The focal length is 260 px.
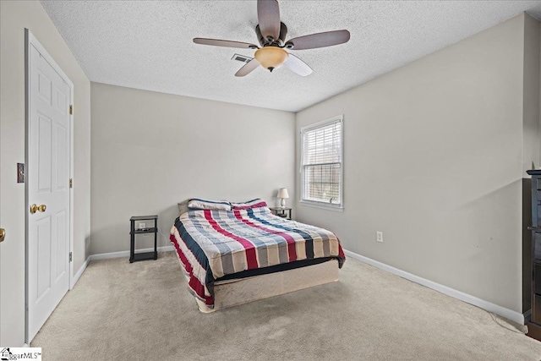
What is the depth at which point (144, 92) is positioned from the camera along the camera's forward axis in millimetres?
4051

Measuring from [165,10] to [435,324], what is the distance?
3.44m

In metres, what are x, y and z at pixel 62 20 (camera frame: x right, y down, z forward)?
(-1.86, -1.43, 2.31)

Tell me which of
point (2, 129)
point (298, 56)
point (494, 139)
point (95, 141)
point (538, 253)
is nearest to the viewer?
point (2, 129)

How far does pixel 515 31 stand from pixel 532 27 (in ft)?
0.51

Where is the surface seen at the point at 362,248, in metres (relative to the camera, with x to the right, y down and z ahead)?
(1.32, 0.99, 3.73)

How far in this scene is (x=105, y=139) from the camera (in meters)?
3.82

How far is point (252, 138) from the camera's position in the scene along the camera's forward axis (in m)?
4.87

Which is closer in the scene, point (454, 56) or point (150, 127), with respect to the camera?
point (454, 56)

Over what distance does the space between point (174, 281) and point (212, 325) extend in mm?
1096

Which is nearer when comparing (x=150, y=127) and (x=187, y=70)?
(x=187, y=70)

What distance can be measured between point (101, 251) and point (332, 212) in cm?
359

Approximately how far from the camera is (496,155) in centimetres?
234

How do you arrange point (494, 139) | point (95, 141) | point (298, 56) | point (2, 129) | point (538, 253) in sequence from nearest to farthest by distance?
point (2, 129) → point (538, 253) → point (494, 139) → point (298, 56) → point (95, 141)

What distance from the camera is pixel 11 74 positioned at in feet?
5.36

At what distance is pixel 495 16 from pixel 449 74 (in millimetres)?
564

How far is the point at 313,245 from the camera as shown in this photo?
9.02 ft

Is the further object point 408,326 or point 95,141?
point 95,141

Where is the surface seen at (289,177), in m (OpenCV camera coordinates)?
(0.38, -0.05, 5.21)

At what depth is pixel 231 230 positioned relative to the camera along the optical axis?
10.6 ft

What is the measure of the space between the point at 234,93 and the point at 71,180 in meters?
2.51

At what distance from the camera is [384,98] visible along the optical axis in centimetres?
340

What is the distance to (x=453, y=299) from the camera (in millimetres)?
2572
